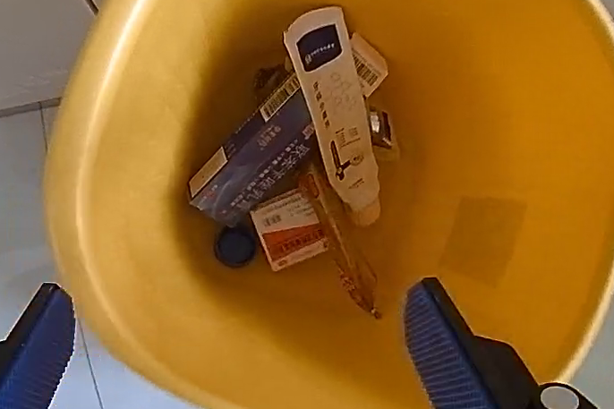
Listing the white tube and the blue cap at [234, 246] by position from left to right, someone accidentally reversed the order. Which ended up first, the white tube or the blue cap at [234, 246]?
the white tube
If objects in the photo were listed from top to bottom, which of the red-and-white packet at [293, 235] or the white tube would come earlier?
the white tube
Suppose the picture is reflected across a vertical line. Would the white tube then sit to the left or right of the blue cap at [234, 246]?
left
